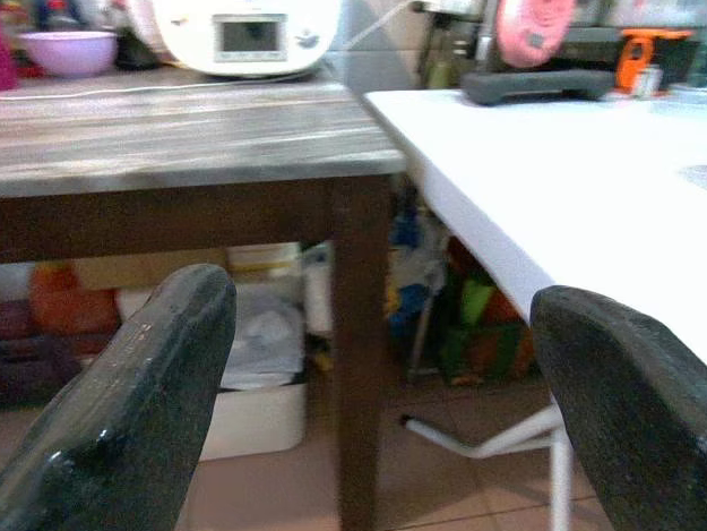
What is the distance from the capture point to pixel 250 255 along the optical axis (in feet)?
3.321

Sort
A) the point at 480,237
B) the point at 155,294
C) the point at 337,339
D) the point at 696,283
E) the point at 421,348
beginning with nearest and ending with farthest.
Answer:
the point at 155,294 < the point at 696,283 < the point at 480,237 < the point at 337,339 < the point at 421,348

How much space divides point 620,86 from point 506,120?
28.2cm

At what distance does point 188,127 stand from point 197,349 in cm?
47.4

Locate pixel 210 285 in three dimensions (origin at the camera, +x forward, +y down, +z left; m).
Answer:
(0.091, 0.004, 0.028)

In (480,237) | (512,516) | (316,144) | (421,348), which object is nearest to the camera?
(480,237)

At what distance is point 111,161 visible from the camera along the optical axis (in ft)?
1.315

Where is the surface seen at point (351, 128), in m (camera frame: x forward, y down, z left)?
(0.495, -0.148, 0.002)

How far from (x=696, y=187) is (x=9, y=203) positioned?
579mm

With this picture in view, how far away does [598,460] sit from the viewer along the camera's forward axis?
0.078 meters

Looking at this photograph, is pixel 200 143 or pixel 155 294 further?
pixel 200 143

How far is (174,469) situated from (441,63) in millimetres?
954

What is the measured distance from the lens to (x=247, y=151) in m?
0.426

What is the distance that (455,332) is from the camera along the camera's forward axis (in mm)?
955

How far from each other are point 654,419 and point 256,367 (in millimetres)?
823

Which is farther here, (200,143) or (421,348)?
(421,348)

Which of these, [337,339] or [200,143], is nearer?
[200,143]

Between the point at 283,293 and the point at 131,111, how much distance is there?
50.9 centimetres

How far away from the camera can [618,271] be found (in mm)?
248

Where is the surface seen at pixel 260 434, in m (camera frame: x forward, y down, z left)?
(0.919, 0.337, 0.185)

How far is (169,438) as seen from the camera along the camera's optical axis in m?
0.069

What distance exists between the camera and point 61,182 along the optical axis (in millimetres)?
378

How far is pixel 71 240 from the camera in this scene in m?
0.442
